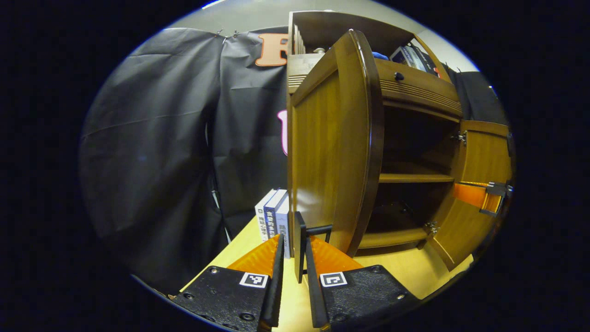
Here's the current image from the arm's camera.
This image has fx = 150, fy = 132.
Which object lies further away from the lens, the spot at <253, 268> or the spot at <227, 210>? Use a full sentence.
Out of the spot at <253, 268> and the spot at <227, 210>, the one further from the camera is the spot at <227, 210>.
Between the spot at <391, 229> and the spot at <332, 82>, which is nearer the lens? Use a full sentence.
In the depth comparison of the spot at <332, 82> and the spot at <391, 229>, the closer one is the spot at <332, 82>.
Could you check which is nearer to the camera, the spot at <280, 201> or the spot at <353, 127>? Use a full sentence.
Between the spot at <280, 201> and the spot at <353, 127>, the one that comes first in depth is the spot at <353, 127>.
Could you estimate how far the spot at <199, 75> is from the camera in cm? Use a full sentence.
The spot at <199, 75> lies at roughly 41.3 centimetres from the camera.
Straight-line distance, the spot at <227, 210> to the spot at <199, 75> in cm? Use a full sentence.
Between the spot at <227, 210> and the spot at <199, 75>, the distance is 77.7 centimetres.
So how far is the spot at <353, 127> from the spot at <280, 201> in cm? Use a full sentence.
The spot at <280, 201> lies at a distance from the spot at <353, 127> of about 42.6 centimetres.
How far does the spot at <253, 268> sit from the spot at <391, 229> in cm? Use a full sentence.
A straight line from the spot at <391, 229> to the spot at <253, 268> would be 62.3 centimetres long.
